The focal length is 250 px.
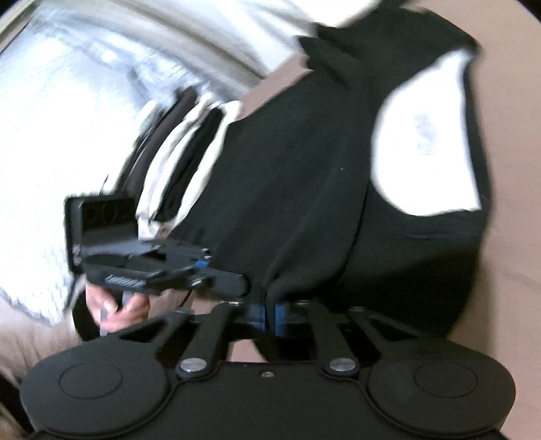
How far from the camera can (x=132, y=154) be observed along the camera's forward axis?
1.793ft

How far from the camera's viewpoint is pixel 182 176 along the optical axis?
594 millimetres

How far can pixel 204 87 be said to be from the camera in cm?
113.6

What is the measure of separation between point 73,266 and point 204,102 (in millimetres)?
545

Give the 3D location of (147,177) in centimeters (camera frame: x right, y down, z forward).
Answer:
(-29.7, -14.7, 56.9)

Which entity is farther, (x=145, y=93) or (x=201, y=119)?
(x=145, y=93)

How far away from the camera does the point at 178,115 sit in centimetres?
56.9

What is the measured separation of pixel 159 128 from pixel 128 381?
64.8 cm

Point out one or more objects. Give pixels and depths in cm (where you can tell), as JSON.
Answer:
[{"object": "black-and-white striped cloth", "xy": [182, 162], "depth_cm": 58.8}, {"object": "black garment", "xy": [287, 186]}]

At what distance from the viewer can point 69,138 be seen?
876mm

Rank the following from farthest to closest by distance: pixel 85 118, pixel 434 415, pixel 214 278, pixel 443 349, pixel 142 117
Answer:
pixel 85 118 → pixel 142 117 → pixel 214 278 → pixel 443 349 → pixel 434 415

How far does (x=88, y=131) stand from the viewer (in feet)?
3.00

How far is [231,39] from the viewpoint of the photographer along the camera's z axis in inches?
41.43

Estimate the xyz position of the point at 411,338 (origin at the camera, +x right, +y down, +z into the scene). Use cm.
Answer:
(4.6, 3.2, 6.5)

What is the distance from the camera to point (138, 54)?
0.93m

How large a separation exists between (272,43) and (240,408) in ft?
3.37

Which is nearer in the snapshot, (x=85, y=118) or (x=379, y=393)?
(x=379, y=393)

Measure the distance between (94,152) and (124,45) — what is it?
624 millimetres
